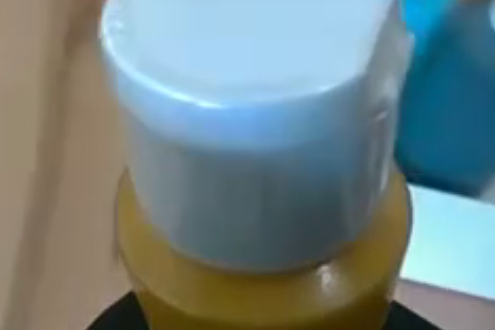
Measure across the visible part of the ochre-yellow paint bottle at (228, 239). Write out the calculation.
True size ≈ 3.0 cm
Opposite edges: (120, 247), (409, 226)
Size in pixels = √((409 − 120)² + (247 − 226)²) = 290 px
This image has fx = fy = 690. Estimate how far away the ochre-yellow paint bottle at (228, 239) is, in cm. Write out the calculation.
Depth = focal length × true size ÷ size in pixels = 690 × 3.0 ÷ 290 = 7.1 cm
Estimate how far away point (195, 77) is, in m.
0.052
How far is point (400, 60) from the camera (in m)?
0.058
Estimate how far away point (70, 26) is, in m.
0.410
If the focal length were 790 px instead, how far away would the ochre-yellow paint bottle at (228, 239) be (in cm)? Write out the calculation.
Depth = focal length × true size ÷ size in pixels = 790 × 3.0 ÷ 290 = 8.2 cm
